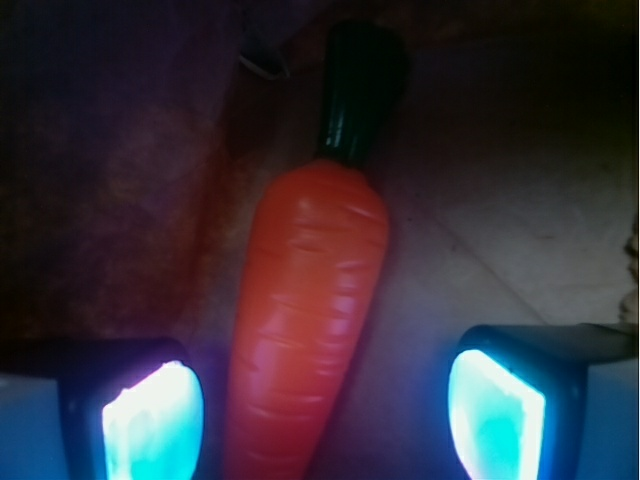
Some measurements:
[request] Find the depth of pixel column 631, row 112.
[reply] 7.5 centimetres
